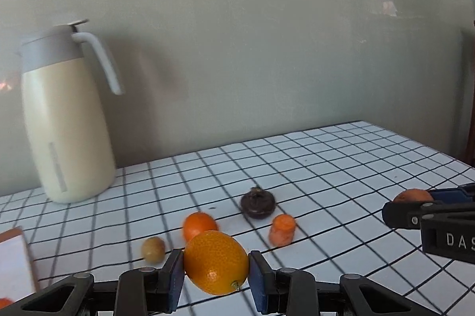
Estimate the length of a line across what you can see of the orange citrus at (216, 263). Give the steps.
Actual size: about 3.3 cm
Edge pixels: (216, 230), (216, 295)
Apparent size = 295 - 230 = 65 px
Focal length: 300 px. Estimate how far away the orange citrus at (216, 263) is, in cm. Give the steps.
Distance = focal length * actual size / apparent size = 300 * 3.3 / 65 = 15.2 cm
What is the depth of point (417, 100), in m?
0.761
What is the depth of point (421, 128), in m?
0.810
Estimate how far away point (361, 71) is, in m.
0.663
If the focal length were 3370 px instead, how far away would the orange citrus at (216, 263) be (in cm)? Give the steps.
Distance = focal length * actual size / apparent size = 3370 * 3.3 / 65 = 171.1 cm
